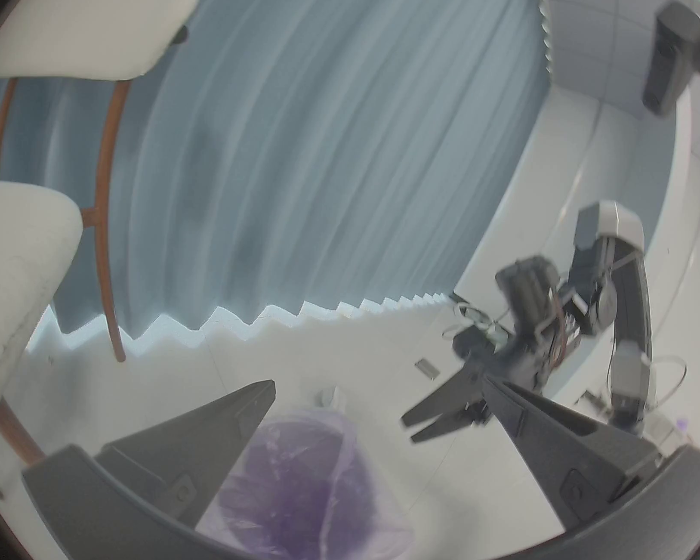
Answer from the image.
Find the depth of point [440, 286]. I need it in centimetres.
179.7

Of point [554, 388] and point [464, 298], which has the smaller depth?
point [554, 388]

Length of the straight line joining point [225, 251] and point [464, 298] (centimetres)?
208.1

